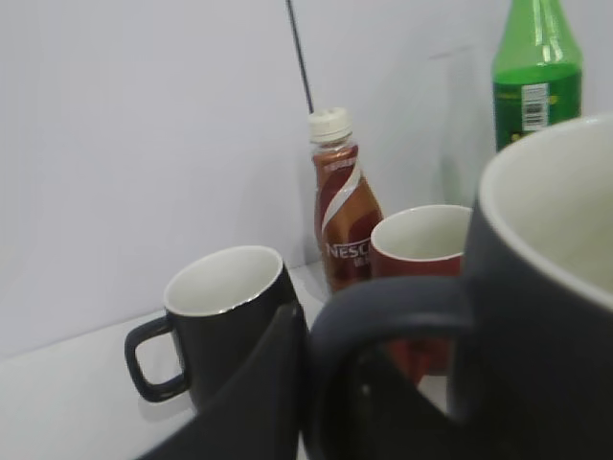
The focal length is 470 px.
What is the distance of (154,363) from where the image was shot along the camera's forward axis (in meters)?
0.383

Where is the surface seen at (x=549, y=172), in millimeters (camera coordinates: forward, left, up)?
(105, -54, 9)

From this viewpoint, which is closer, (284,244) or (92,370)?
(92,370)

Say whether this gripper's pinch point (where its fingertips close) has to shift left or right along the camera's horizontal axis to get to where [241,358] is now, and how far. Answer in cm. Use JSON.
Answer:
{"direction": "left", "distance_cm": 4.1}

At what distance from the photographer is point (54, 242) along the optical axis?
0.420 meters

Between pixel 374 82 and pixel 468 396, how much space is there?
1.252ft

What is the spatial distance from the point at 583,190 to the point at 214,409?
0.093 m

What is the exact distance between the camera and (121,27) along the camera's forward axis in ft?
1.246

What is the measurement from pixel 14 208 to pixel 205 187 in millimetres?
158

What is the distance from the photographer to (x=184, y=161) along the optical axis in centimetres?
42.5

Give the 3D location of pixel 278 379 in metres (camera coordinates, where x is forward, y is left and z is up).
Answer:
(0.083, 0.005, -0.029)

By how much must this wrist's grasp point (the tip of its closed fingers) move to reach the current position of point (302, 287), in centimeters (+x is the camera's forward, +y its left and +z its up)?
(32.1, 0.6, -3.8)

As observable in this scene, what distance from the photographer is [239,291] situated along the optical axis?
0.341m

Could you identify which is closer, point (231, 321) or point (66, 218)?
point (231, 321)

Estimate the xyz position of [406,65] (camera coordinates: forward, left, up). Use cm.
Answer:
(43.7, -9.2, 13.7)

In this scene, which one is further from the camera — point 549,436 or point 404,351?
point 404,351

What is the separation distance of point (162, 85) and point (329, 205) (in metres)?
0.177

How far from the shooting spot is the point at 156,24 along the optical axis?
1.264ft

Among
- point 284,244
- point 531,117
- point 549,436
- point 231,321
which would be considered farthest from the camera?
point 284,244

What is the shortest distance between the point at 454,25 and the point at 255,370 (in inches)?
16.85

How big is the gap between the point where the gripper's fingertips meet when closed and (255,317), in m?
0.166

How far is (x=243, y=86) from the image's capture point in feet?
1.364

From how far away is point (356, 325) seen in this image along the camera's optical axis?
86 mm

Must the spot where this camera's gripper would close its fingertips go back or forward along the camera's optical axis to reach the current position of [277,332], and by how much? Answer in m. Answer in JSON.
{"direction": "back", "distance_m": 0.020}

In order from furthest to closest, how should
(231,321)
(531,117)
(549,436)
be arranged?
(531,117)
(231,321)
(549,436)

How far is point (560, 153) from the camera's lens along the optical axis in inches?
4.13
